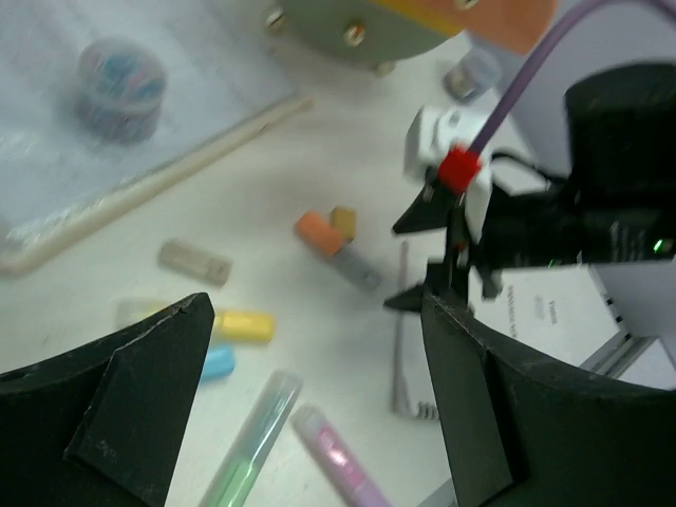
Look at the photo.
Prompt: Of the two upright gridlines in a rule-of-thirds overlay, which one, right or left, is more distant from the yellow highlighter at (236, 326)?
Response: Right

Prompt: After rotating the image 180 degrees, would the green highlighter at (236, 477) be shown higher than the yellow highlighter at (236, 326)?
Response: Yes

